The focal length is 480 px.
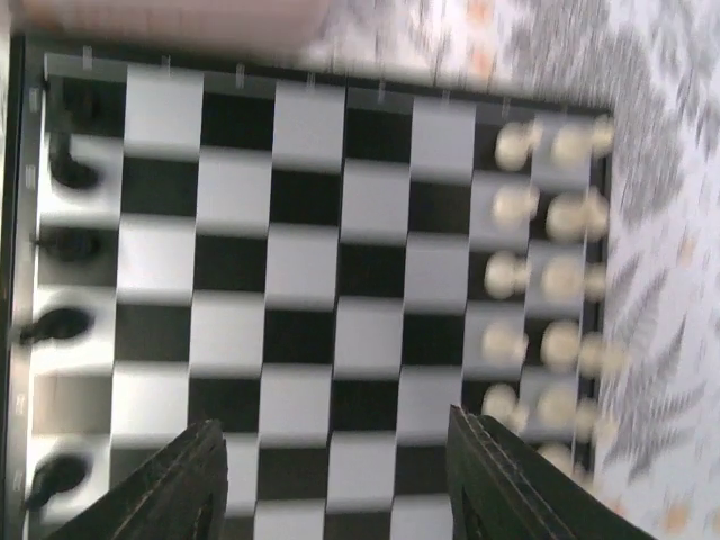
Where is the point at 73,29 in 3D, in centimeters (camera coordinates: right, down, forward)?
(-12.1, -10.1, 19.7)

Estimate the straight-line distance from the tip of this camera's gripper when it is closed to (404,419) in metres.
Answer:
0.143

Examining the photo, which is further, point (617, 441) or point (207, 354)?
point (617, 441)

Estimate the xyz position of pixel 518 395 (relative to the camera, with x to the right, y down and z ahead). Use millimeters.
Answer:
(78, 62, 243)

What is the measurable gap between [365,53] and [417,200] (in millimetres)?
80

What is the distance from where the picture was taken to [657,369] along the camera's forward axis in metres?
0.281

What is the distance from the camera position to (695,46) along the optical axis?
0.285 m

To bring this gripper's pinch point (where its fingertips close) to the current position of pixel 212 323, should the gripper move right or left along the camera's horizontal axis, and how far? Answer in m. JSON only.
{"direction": "left", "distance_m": 0.063}

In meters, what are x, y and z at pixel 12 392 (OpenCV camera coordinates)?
(-0.145, 0.051, 0.193)

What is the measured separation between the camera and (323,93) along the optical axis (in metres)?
0.221

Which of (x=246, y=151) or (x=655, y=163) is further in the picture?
(x=655, y=163)

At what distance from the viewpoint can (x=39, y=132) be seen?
194mm

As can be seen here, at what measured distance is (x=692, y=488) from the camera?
28.8 cm

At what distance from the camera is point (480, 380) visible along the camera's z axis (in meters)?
0.239

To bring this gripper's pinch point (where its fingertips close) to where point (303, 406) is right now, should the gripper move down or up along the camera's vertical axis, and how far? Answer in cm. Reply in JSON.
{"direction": "down", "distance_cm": 2.8}

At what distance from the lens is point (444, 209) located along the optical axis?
9.24 inches

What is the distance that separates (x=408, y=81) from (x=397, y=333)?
119mm

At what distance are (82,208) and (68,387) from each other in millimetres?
76

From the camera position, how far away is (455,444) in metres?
0.091

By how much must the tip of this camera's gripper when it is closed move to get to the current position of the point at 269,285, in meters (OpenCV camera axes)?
(-0.038, -0.028, 0.121)

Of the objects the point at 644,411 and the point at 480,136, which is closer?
the point at 480,136

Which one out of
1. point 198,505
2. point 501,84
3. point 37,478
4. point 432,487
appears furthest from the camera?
point 501,84

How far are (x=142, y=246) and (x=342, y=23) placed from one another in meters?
0.145

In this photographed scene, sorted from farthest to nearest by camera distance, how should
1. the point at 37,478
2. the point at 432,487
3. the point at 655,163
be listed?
the point at 655,163
the point at 432,487
the point at 37,478

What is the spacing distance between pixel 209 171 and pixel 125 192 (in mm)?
37

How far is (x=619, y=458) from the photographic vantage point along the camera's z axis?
0.907 feet

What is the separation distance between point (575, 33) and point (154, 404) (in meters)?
0.286
